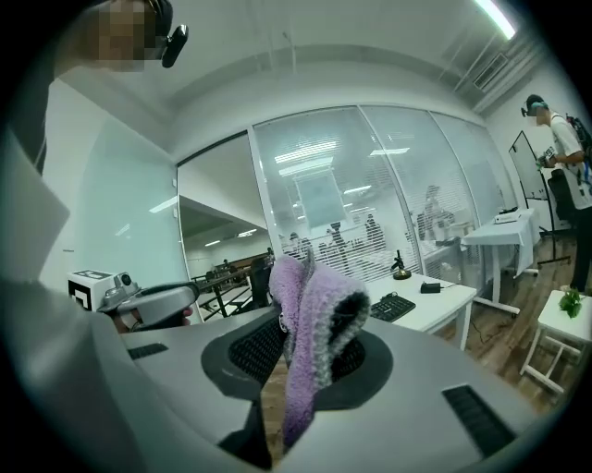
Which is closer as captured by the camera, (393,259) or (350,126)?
(393,259)

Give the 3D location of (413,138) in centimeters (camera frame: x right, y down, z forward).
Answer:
(120.1, -102.7, 101.2)

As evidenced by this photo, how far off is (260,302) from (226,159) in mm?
1809

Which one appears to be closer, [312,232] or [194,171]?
[312,232]

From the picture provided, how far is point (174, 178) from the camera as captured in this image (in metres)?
1.123

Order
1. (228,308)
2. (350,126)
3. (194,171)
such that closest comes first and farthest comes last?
(350,126) < (194,171) < (228,308)

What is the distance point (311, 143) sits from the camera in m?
1.081

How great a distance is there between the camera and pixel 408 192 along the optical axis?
3.211ft

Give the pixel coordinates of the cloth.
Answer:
(309, 325)

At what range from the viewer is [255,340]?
0.067 meters

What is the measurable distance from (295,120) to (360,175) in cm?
81.5

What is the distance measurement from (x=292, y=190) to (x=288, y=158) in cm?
30.4

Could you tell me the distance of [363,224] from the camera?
1002 millimetres

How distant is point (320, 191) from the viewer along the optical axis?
1052 mm

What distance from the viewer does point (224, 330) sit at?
6.3 centimetres

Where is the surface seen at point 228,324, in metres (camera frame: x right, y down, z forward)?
(-0.041, 0.052, 0.069)

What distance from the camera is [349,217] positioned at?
101.7 cm

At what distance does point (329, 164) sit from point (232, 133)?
39.06 inches

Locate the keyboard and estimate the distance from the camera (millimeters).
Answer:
[391,308], 510 millimeters
